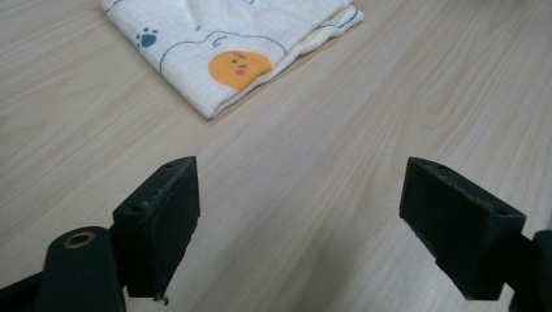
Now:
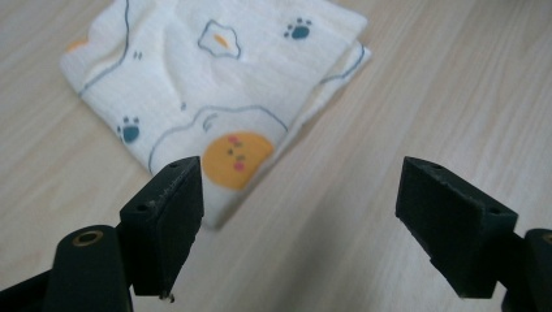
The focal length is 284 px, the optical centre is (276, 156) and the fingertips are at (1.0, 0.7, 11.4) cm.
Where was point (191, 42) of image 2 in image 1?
out of view
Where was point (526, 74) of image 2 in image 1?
[491, 46]
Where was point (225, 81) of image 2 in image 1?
[238, 15]
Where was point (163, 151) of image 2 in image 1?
[175, 53]
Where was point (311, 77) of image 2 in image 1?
[311, 19]
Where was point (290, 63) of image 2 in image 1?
[295, 9]
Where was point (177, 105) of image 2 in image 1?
[193, 27]
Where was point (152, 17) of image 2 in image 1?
out of view
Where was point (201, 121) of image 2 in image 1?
[211, 40]
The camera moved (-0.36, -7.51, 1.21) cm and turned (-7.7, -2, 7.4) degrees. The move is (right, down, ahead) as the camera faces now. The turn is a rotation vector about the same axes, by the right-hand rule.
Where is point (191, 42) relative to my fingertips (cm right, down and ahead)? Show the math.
Same point in image 1: out of view, so can't triangulate
Depth ≈ 18.6 cm
Right of the camera = (x − centre x) × depth ÷ focal length = (191 − 276) × 18.6 ÷ 284 = -5.6 cm
Down from the camera = (y − centre y) × depth ÷ focal length = (42 − 156) × 18.6 ÷ 284 = -7.5 cm
Offset = (right, down, depth) − fingertips = (-5.6, -7.5, 18.6) − (1.0, 0.7, 11.4) = (-6.6, -8.2, 7.2) cm
Between the fingers? no
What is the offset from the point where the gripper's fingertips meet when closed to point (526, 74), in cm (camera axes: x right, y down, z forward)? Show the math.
Same point in image 1: (491, 46)
Lens distortion: small
With the camera's turn undone = (491, 46) rotated by (7.7, 2, -7.4) degrees = (503, -36)
Disparity in y = -36 − 74 = -110 px
Pixels from centre = -36 − 156 = -192 px
Depth = (focal length × move down − pixels from centre × move ahead) ÷ disparity = (284 × (-7.51) − (-192) × 1.21) ÷ (-110) = (-2132.84 − (-232.32)) ÷ (-110) = -1900.52 ÷ (-110) = 17.3 cm
Right of the camera ≈ 15.4 cm
Down from the camera ≈ -5.0 cm
Offset = (right, down, depth) − fingertips = (15.4, -5.0, 17.3) − (1.0, 0.7, 11.4) = (14.4, -5.7, 5.9) cm
Between the fingers? no
